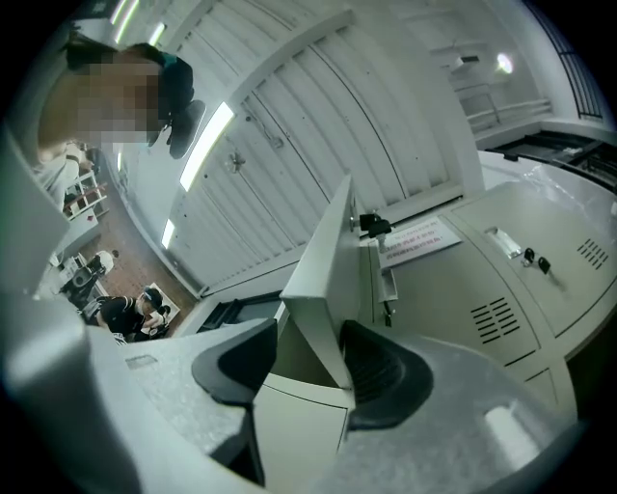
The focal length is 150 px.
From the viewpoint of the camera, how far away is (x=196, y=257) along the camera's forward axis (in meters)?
3.06

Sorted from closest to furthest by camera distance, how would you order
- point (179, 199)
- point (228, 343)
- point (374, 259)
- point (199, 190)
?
point (228, 343) < point (374, 259) < point (199, 190) < point (179, 199)

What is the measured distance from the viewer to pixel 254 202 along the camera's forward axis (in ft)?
5.84

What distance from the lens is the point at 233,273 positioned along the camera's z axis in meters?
2.92

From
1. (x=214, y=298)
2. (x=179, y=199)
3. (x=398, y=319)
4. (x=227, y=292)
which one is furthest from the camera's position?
(x=214, y=298)

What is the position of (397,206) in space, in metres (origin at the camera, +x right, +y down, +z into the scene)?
(0.872, -0.411, 1.292)

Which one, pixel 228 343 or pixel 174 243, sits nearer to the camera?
pixel 228 343

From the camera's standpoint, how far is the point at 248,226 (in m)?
2.04

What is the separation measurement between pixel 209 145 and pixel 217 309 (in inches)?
142.54

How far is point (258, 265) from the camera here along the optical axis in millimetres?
2455

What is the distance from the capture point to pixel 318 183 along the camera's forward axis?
4.770ft

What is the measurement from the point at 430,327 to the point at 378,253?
0.865 feet

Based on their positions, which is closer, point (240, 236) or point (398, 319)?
point (398, 319)

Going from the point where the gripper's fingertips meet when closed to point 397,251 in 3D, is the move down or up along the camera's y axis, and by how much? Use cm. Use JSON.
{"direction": "up", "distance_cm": 4.5}

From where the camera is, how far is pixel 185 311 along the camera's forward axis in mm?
3322

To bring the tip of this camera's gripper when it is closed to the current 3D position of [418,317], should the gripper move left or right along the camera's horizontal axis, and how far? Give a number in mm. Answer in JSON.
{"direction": "right", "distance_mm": 200}

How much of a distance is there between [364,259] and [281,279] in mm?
1783

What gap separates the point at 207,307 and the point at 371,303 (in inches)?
163.77

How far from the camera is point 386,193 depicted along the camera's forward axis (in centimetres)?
132.3

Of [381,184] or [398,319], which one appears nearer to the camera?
[398,319]

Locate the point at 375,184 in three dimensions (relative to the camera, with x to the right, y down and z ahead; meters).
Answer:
(0.651, -0.630, 1.307)

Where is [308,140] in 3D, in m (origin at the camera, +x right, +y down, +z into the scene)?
(-0.007, -1.046, 1.226)

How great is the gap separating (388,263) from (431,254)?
0.367ft

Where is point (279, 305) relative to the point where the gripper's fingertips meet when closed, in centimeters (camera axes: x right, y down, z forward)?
(-44.5, 78.9, 194.8)

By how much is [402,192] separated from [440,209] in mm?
401

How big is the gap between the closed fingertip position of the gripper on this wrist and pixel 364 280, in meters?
0.30

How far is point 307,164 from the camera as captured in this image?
1.37m
